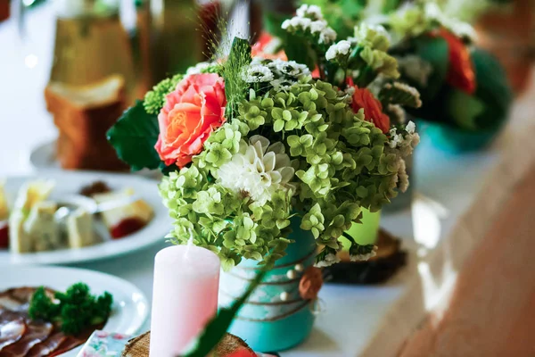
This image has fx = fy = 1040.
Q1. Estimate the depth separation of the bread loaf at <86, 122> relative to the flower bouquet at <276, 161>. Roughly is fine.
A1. 0.48 m.

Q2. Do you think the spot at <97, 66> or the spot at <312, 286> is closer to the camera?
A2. The spot at <312, 286>.

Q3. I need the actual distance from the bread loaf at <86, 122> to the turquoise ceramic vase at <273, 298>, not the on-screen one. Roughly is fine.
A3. 0.49 m.

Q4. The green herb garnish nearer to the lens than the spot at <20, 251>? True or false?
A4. True.

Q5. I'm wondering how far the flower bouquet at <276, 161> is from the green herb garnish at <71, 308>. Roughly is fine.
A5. 0.25 m.

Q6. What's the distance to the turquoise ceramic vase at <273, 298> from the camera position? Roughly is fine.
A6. 0.92 m.

